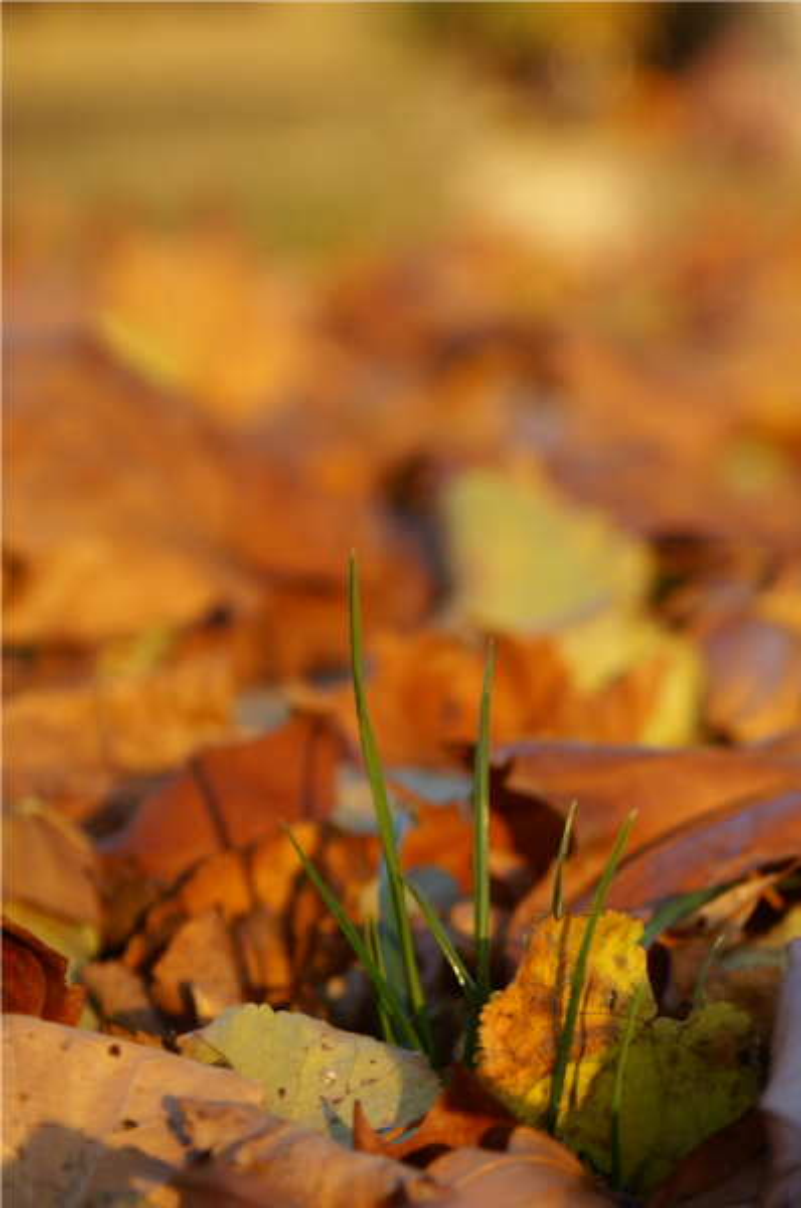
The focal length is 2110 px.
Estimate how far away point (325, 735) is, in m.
0.43
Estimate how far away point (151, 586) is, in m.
0.54
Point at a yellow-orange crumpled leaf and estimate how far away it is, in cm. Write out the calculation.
Position in the image: (657, 1060)
Endpoints: (512, 983), (725, 1124)
Size in pixels = √((725 - 512)² + (1124 - 983)²) = 255 px
Actual size ≈ 3.8 cm
Depth = focal length × actual size / size in pixels = 2110 × 3.8 / 255 = 31.4 cm
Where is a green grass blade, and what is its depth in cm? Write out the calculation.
Position in the image: (387, 828)
Endpoints: (351, 554), (435, 1066)
Size in pixels = √((435 - 351)² + (1066 - 554)²) = 519 px
Actual size ≈ 8.0 cm
Depth = focal length × actual size / size in pixels = 2110 × 8.0 / 519 = 32.5 cm
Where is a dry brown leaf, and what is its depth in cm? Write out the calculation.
Position in the image: (230, 800)
Endpoints: (107, 862), (339, 743)
Size in pixels = √((339 - 107)² + (862 - 743)²) = 261 px
Actual size ≈ 5.1 cm
Depth = focal length × actual size / size in pixels = 2110 × 5.1 / 261 = 41.2 cm
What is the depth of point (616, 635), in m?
0.54
